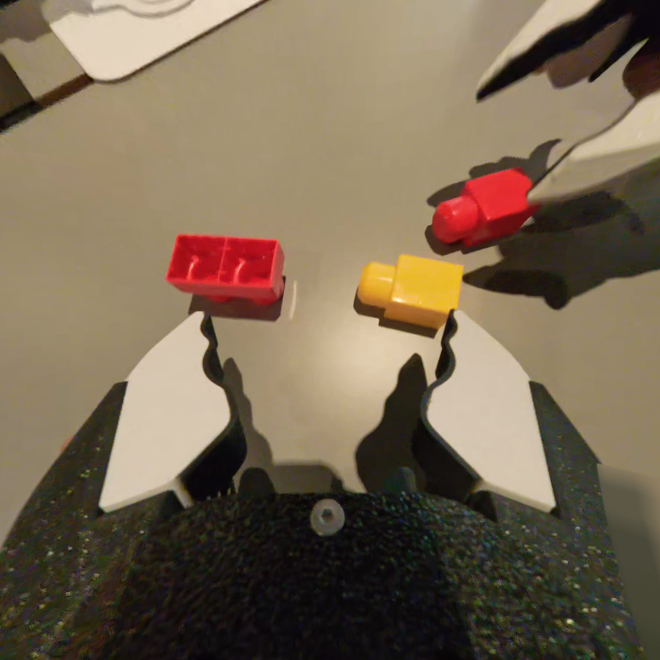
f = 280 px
For this image, is the camera closer to pixel (25, 259) or not, when compared with pixel (78, 539)? Answer yes or no.
No

Can you measure pixel (384, 57) to pixel (156, 152)? Measure in inches. Round it. Answer in a sentence.
The distance from pixel (384, 57) to pixel (156, 152) is 9 inches.

Report the depth value at pixel (384, 57). Measure in inches. Round it. Answer in a sentence.
The estimated depth of pixel (384, 57) from the camera is 10 inches.

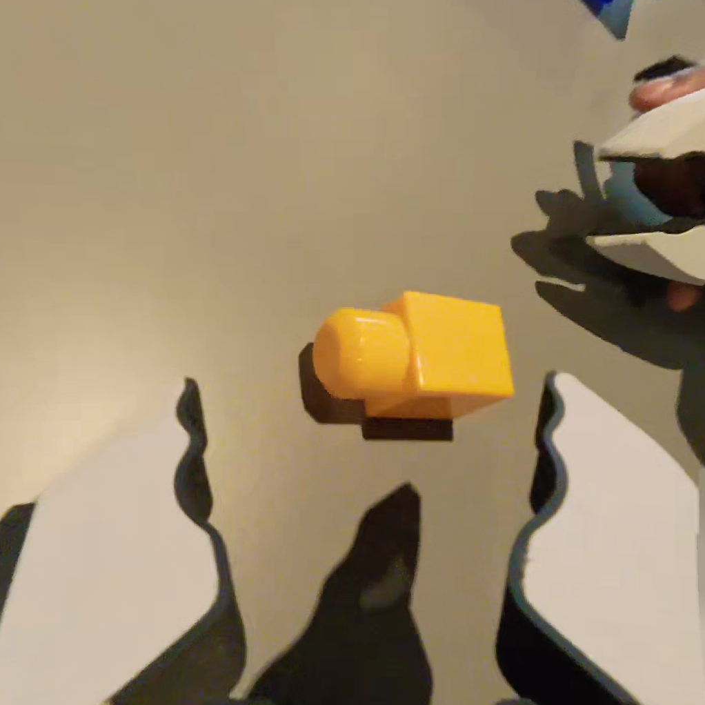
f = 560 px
For this image, is the camera closer to pixel (411, 245) or not, when compared with pixel (84, 196)? Answer yes or no.
No

Can you measure pixel (474, 579) to pixel (548, 378)? Measure in inches. Round it. Answer in a sentence.
The distance from pixel (474, 579) to pixel (548, 378) is 3 inches.

Report the depth value at pixel (497, 514). Measure in inches. Round it. Answer in a sentence.
The estimated depth of pixel (497, 514) from the camera is 8 inches.

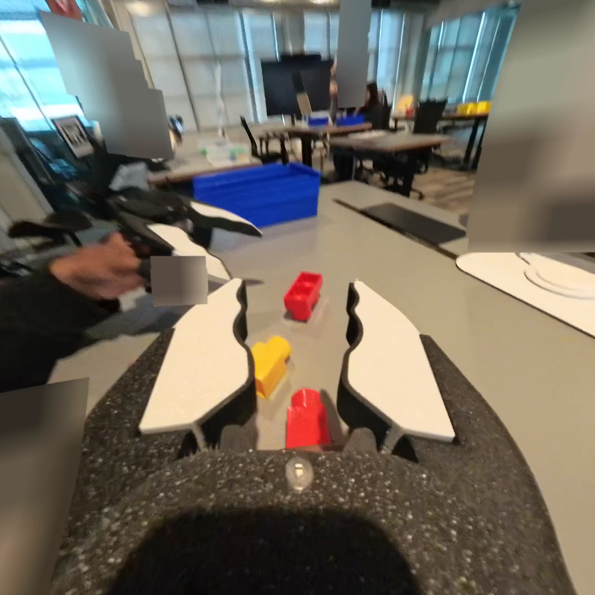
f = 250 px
For this image, is the camera closer to pixel (218, 269) or not, when compared with pixel (308, 254)? Answer yes or no.
Yes

Can you measure pixel (433, 417) to pixel (49, 137)? Measure in inches. Round it. Answer in a sentence.
The distance from pixel (433, 417) to pixel (49, 137) is 205 inches.

Report the depth value at pixel (430, 105). Measure in inches. Round it. Answer in a sentence.
The estimated depth of pixel (430, 105) from the camera is 100 inches.

